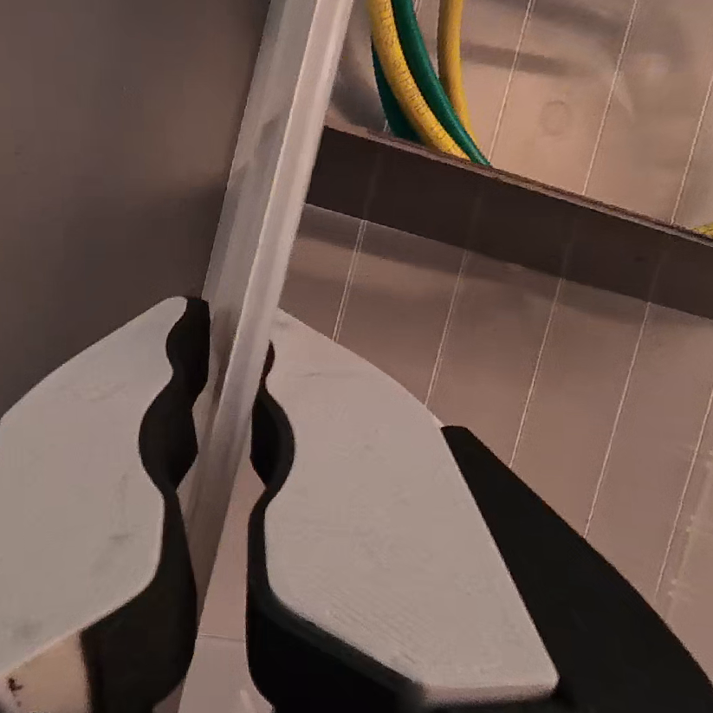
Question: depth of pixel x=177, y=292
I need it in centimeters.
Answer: 18.8 centimeters

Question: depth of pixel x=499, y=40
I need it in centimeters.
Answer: 20.0 centimeters

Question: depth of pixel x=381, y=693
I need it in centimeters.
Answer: 6.6 centimeters

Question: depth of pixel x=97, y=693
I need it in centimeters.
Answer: 6.5 centimeters

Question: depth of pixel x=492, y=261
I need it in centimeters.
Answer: 21.4 centimeters

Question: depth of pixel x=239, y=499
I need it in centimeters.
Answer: 20.0 centimeters

